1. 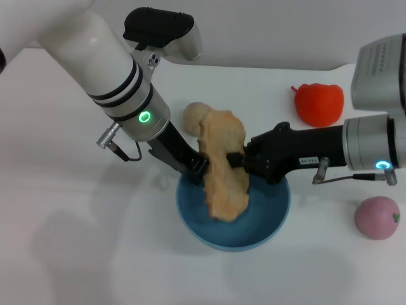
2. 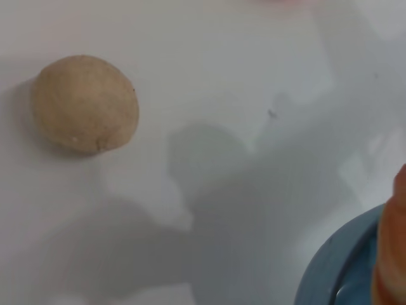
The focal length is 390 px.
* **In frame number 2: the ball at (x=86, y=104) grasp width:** 59 millimetres
